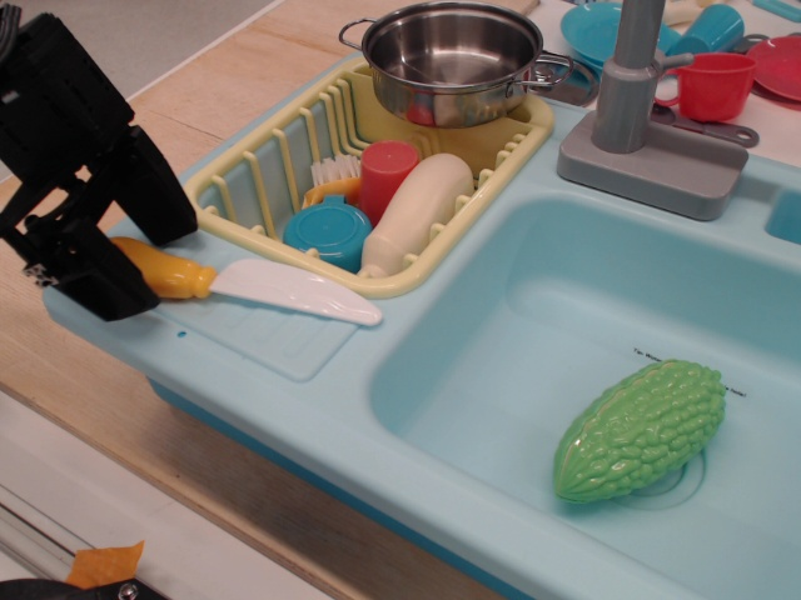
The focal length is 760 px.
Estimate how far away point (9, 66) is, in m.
0.267
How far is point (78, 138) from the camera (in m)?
0.284
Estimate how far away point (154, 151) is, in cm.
34.2
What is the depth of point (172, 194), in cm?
34.7
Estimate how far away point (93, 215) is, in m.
0.309
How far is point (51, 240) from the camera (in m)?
0.285
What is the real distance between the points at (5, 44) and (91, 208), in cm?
6.8
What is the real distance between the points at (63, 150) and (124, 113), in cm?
2.8
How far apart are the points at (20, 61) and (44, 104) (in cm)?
1.6
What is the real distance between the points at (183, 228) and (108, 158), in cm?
4.6
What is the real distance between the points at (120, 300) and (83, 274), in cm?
1.8
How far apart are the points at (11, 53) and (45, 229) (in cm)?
6.3
